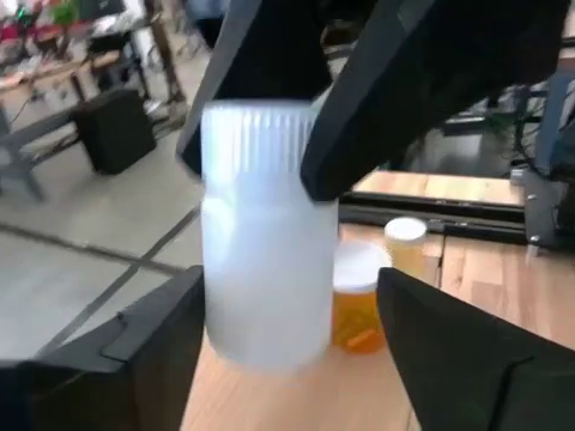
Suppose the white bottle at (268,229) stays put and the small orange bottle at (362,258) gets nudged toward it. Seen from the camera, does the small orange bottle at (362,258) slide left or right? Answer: left
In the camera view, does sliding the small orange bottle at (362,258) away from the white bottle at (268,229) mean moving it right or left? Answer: right
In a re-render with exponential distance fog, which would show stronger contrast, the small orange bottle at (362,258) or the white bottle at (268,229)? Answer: the white bottle
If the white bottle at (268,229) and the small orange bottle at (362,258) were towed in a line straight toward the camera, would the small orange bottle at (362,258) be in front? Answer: no
